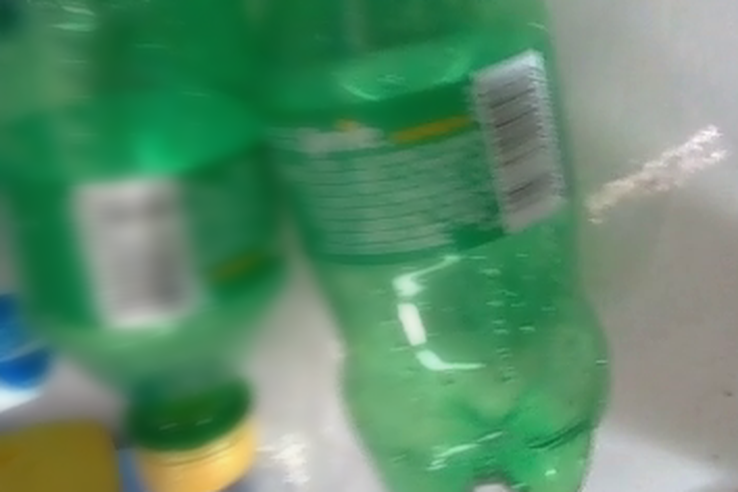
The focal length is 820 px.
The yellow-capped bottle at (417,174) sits 6 cm from the gripper's fingertips.
